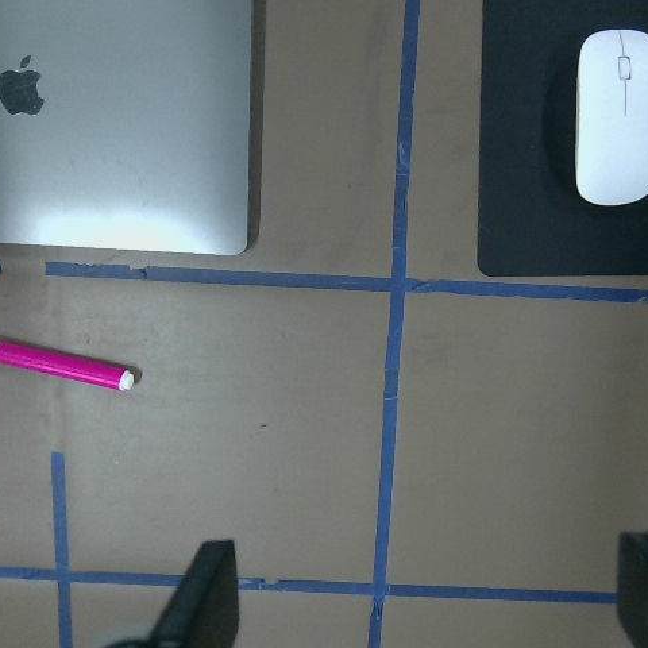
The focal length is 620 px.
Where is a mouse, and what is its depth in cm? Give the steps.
Pixel: (621, 120)
Edges: (619, 204), (624, 29)
Size in the image = √((624 - 619)² + (204 - 29)²) = 175 px
Actual size ≈ 11.3 cm
Depth = focal length · actual size / size in the image = 620 · 11.3 / 175 = 40.0 cm
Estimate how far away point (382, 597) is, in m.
0.49
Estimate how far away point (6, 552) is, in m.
0.48
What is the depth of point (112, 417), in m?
0.46
